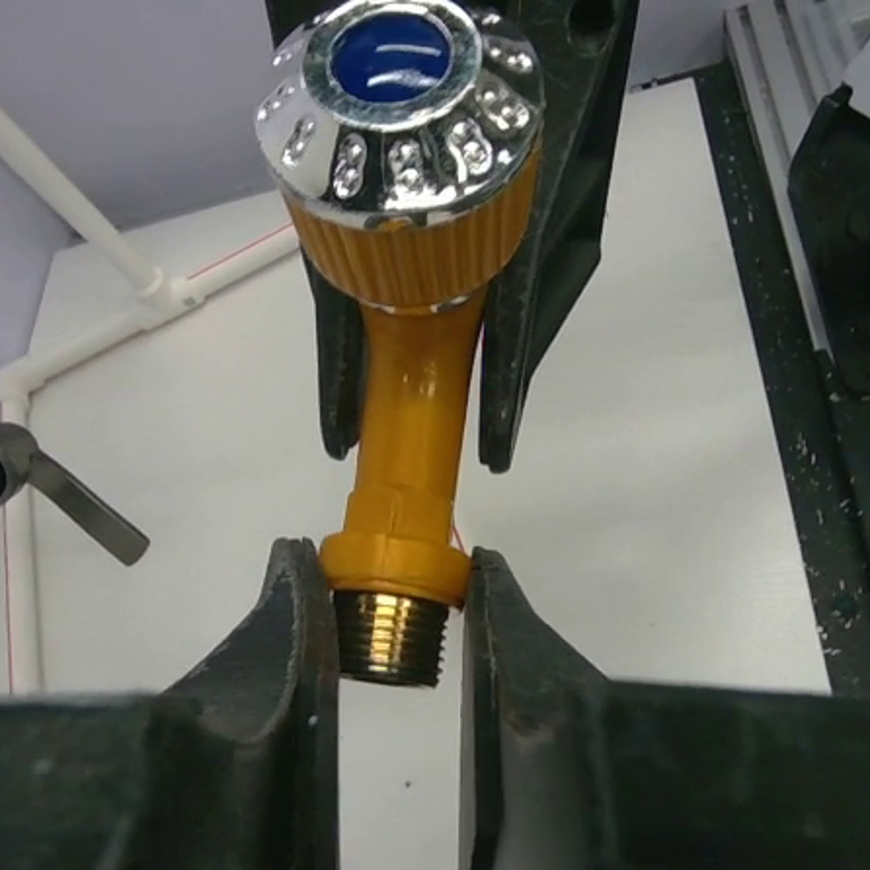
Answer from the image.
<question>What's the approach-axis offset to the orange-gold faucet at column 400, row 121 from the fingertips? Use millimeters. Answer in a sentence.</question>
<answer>Depth-wise, along the approach, the orange-gold faucet at column 400, row 121 lies in front of the fingers by 16 mm.</answer>
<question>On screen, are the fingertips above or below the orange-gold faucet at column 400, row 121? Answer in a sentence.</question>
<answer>In the picture, the fingertips are below the orange-gold faucet at column 400, row 121.</answer>
